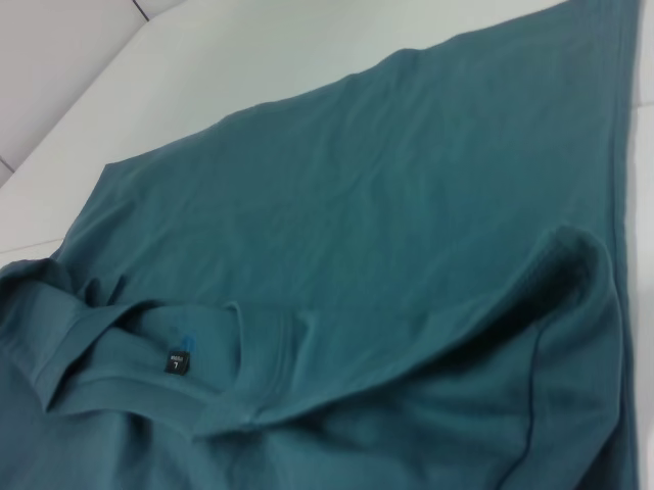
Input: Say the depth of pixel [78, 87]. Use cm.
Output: 103.6
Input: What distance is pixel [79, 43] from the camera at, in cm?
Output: 104.2
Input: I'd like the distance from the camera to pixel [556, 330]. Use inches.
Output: 10.1
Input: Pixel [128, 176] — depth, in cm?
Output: 64.2
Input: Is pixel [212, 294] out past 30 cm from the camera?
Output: Yes.
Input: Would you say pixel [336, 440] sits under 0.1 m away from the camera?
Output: No.
